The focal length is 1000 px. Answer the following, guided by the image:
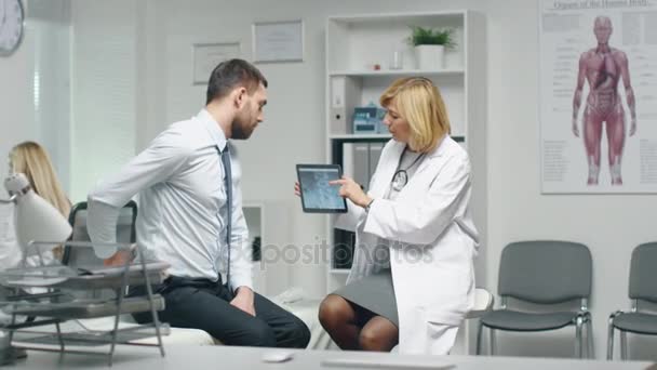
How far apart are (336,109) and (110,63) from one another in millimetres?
1462

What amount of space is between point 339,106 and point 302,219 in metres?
0.78

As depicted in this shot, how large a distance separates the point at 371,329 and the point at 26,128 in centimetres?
285

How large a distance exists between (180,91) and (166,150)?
284 cm

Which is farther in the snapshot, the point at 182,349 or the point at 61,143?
the point at 61,143

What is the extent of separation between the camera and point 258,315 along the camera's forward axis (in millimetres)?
3557

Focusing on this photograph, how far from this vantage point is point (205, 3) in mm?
6055

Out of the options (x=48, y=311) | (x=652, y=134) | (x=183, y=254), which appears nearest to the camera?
(x=48, y=311)

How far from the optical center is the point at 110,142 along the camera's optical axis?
5.99 m

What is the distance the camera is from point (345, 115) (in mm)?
5492

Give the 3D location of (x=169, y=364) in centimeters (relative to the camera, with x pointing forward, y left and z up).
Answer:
(207, 33, -37)

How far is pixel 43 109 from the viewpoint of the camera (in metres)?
5.88

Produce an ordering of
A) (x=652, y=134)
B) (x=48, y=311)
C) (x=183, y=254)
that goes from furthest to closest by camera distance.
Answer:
(x=652, y=134) → (x=183, y=254) → (x=48, y=311)

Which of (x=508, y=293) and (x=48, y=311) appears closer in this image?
(x=48, y=311)

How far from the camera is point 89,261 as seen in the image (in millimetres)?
2330

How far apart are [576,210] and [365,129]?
123cm

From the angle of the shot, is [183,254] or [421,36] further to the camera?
[421,36]

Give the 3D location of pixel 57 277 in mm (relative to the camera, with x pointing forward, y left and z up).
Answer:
(2137, 580, -198)

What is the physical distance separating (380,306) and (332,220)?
6.28 feet

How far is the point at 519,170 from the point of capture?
5527mm

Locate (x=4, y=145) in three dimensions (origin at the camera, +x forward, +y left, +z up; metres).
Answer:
(5.28, 1.71, 0.21)

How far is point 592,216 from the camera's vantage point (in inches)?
213

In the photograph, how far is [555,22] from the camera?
5426mm
